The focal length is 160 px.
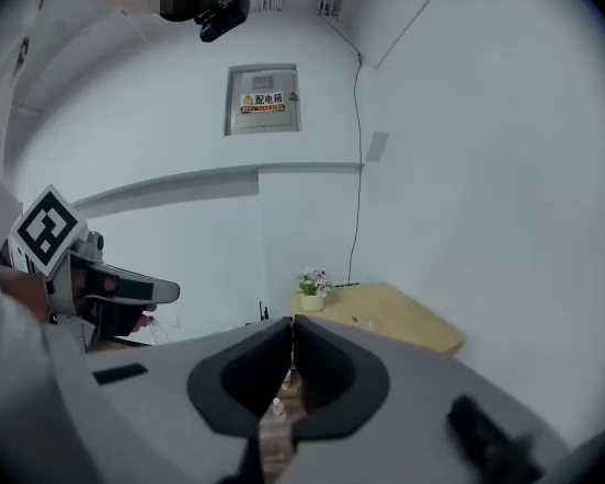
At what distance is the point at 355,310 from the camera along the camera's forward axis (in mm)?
725

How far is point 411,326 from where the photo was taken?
0.574 meters

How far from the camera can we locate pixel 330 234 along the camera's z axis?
1.046m

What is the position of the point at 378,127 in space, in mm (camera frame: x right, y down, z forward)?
(455, -665, 810)

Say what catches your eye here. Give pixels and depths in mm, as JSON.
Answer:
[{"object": "table", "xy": [404, 320], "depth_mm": 621}]

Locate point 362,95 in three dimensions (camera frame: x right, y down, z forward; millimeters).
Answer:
(402, -943, 832)

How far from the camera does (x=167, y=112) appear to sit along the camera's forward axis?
696mm

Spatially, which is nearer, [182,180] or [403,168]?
[403,168]

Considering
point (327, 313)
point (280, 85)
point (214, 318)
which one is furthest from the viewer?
point (214, 318)

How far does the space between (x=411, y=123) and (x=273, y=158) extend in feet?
2.482

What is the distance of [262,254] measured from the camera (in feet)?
3.270

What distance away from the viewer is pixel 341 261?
42.87 inches

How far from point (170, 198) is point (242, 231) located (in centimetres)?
57.1

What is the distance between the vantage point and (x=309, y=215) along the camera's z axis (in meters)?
1.003

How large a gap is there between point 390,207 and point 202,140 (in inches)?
46.51

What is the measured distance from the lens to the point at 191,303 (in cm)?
107.0

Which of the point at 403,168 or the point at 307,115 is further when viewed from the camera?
the point at 307,115

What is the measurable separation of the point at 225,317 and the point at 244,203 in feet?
2.830
